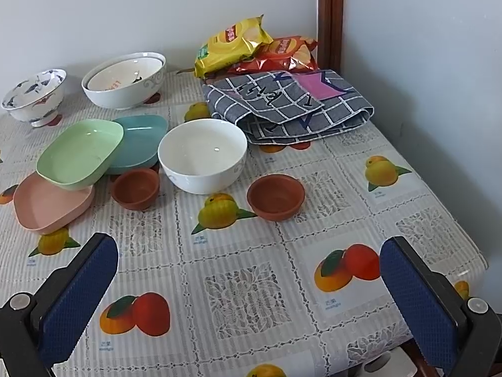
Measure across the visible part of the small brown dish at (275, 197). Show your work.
Physical span ≈ 6.9 cm
Edge pixels: (252, 208), (301, 184)
Span in pixels = √((301 - 252)² + (208 - 184)²) = 55 px
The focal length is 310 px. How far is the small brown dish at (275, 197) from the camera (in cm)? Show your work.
Distance = focal length × physical span / span in pixels = 310 × 6.9 / 55 = 38.9 cm
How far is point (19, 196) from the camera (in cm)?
39.4
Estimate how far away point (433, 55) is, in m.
0.481
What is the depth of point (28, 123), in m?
0.614
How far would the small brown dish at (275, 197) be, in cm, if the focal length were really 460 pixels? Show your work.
Distance = focal length × physical span / span in pixels = 460 × 6.9 / 55 = 57.7 cm
